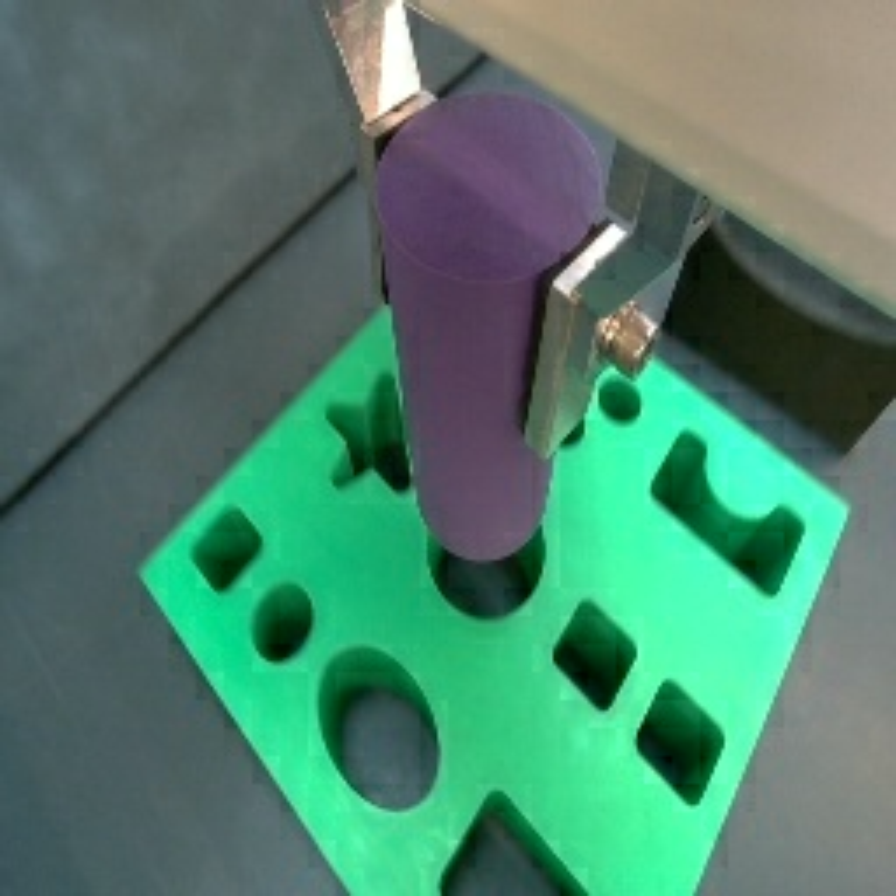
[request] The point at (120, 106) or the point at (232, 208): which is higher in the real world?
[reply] point at (120, 106)
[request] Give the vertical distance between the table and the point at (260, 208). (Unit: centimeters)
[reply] 2.0
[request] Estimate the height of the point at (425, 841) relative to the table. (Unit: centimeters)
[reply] 4.8
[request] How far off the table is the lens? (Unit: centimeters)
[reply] 27.0
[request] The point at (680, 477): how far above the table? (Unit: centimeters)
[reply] 2.5
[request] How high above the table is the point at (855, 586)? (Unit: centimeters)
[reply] 0.0
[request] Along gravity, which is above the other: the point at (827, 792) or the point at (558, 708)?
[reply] point at (558, 708)
